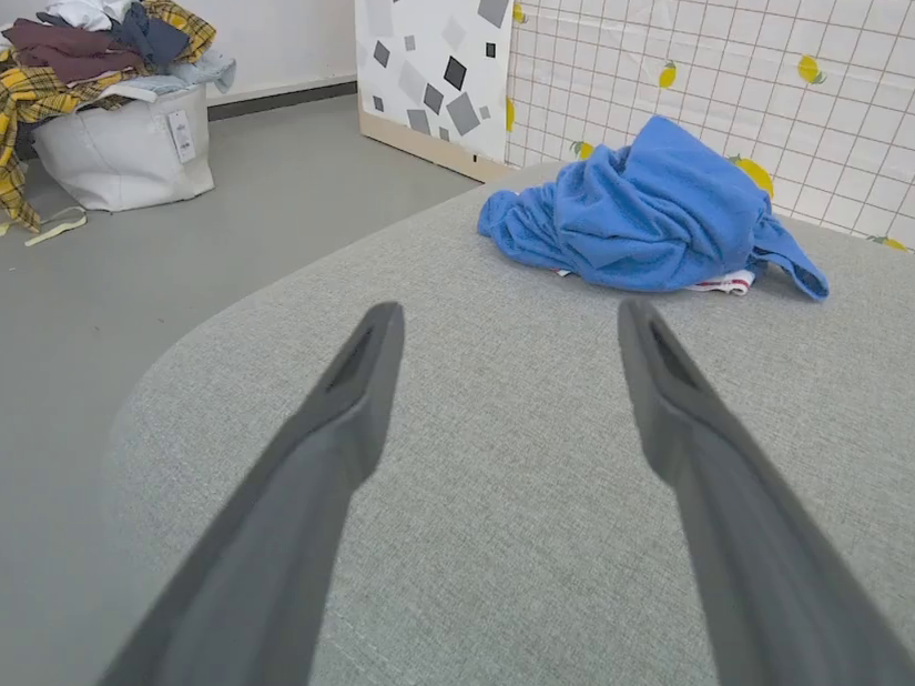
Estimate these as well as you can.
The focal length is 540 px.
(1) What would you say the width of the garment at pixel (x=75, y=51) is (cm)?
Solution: 10 cm
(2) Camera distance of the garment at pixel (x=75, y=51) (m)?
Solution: 1.00 m
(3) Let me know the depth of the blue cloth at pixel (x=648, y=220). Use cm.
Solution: 33 cm
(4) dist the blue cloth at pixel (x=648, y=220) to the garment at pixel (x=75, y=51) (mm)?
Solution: 1178 mm
